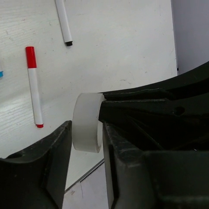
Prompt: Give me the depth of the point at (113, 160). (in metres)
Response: 0.067

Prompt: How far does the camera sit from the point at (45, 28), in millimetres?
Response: 252

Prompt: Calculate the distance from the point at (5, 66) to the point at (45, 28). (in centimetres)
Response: 8.3

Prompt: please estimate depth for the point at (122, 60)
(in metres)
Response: 0.373

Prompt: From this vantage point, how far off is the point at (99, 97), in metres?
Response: 0.147

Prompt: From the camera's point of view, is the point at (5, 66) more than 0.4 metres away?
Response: no

